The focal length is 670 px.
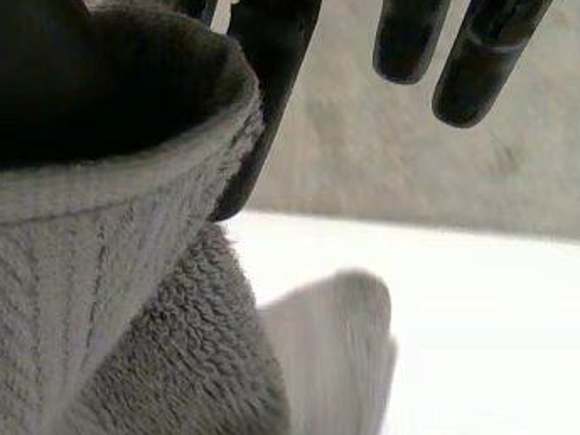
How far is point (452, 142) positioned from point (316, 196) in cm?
15.0

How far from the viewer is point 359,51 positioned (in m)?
0.690

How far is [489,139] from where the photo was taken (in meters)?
0.662

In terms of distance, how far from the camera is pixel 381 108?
69.3 cm

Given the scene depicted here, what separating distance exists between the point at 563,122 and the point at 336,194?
222 millimetres

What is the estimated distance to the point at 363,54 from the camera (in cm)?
68.9

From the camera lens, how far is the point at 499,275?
0.561 m

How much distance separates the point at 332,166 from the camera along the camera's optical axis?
0.723 m

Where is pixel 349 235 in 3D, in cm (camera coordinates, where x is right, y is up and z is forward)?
(5.5, -1.8, 64.4)

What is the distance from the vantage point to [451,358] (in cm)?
45.6

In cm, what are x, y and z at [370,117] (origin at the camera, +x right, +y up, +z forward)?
(7.8, 10.0, 69.9)

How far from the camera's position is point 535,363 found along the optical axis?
454mm

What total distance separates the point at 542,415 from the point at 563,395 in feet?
0.086

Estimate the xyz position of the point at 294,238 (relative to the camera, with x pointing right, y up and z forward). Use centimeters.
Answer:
(0.3, -2.0, 62.7)

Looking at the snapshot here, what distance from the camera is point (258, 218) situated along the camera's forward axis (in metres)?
0.691
